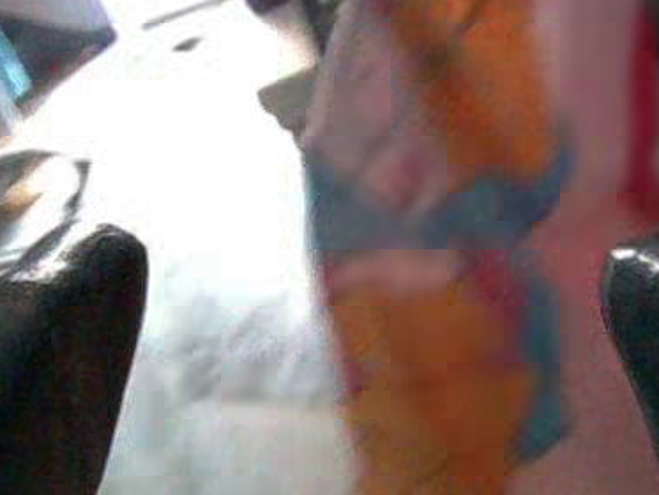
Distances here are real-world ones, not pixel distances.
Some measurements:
Q: Measure the spot at pixel x=414, y=151 to the spot at pixel x=198, y=471, straight line.
A: 864 millimetres
Q: i need the depth for the spot at pixel x=202, y=487
A: 1077 millimetres
Q: Give me the range from the camera to the spot at pixel x=386, y=228.
A: 359 millimetres
Q: How far does the camera sit from the spot at pixel x=198, y=471?
A: 1103 millimetres
